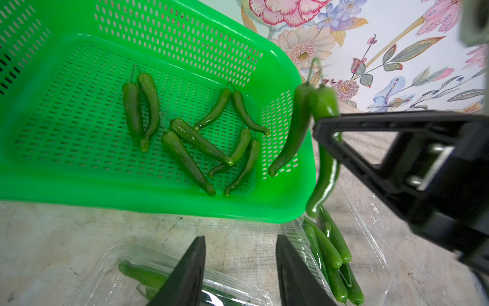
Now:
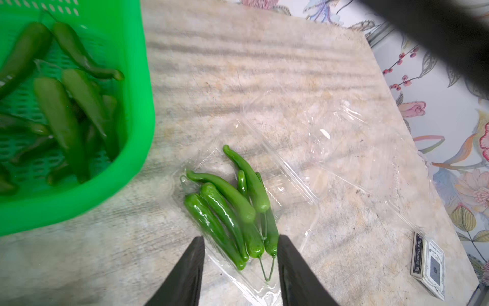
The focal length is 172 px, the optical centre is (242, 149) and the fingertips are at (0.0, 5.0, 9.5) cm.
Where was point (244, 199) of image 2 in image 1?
[333, 247]
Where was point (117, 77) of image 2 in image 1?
[267, 134]
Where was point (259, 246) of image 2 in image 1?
[344, 291]
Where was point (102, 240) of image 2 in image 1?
[236, 244]
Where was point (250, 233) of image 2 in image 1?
[337, 278]
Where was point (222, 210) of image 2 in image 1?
[316, 249]
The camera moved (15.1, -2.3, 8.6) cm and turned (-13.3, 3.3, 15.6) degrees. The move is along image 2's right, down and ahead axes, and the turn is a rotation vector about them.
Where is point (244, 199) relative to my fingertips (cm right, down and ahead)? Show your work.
In image 1: (333, 247)
Lens distortion: small
Without the rotation = (333, 247) rotated by (13.3, -3.3, -15.6) degrees = (330, 175)
Disparity in x = 330 - 244 = 86 px
Pixels from centre = 330 - 242 = 88 px
Depth = (focal length * move right - pixels from centre * move ahead) / disparity = (172 * 15.1 - 88 * 8.6) / 86 = (2597.2 - 756.8) / 86 = 1840.4 / 86 = 21.4 cm
Right of the camera: about 0.2 cm
Down from the camera: about 5.9 cm
Offset = (right, down, depth) - fingertips = (0.2, 5.9, 21.4) - (0.0, 5.0, 9.5) = (0.2, 0.9, 11.9) cm
If I closed now, would that point be between the fingertips? no
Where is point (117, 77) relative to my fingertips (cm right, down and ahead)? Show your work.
In image 1: (267, 134)
Lens distortion: small
Without the rotation = (267, 134) rotated by (13.3, -3.3, -15.6) degrees = (247, 88)
Disparity in x = 247 - 117 = 130 px
Pixels from centre = 247 - 242 = 5 px
Depth = (focal length * move right - pixels from centre * move ahead) / disparity = (172 * 15.1 - 5 * 8.6) / 130 = (2597.2 - 43) / 130 = 2554.2 / 130 = 19.6 cm
Right of the camera: about -14.3 cm
Down from the camera: about -7.7 cm
Offset = (right, down, depth) - fingertips = (-14.3, -7.7, 19.6) - (0.0, 5.0, 9.5) = (-14.3, -12.7, 10.1) cm
If I closed now, would that point be between the fingertips? no
